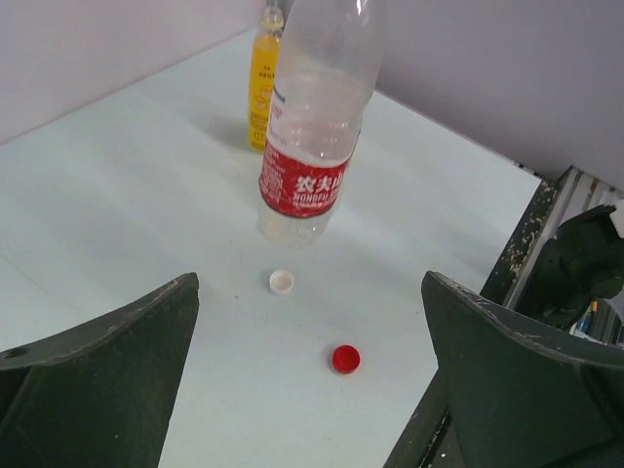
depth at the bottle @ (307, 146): 9.7 in
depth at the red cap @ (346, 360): 17.6 in
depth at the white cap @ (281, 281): 19.7 in
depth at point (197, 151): 24.6 in
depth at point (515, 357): 3.4 in
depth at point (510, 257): 23.0 in
